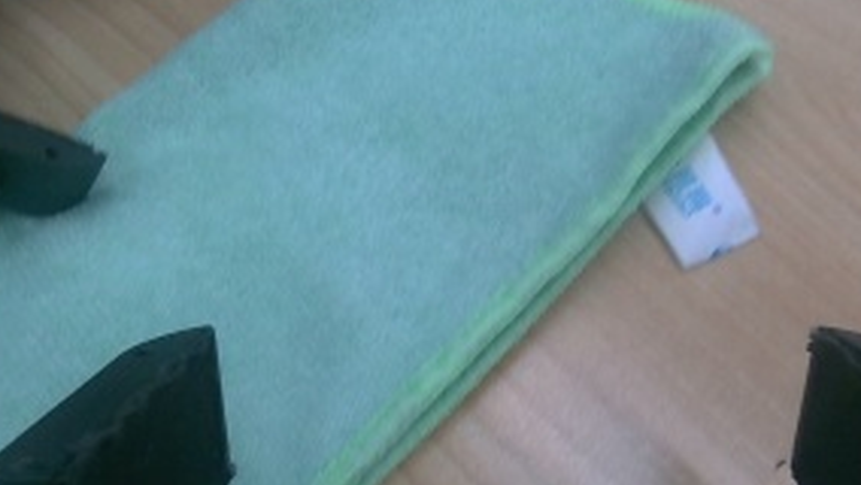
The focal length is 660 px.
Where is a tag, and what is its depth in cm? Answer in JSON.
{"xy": [698, 207], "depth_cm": 15.2}
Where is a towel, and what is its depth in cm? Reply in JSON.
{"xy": [392, 147], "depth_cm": 15.8}
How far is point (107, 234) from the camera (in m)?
0.15
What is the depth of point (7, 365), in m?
0.14
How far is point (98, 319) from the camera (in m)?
0.14
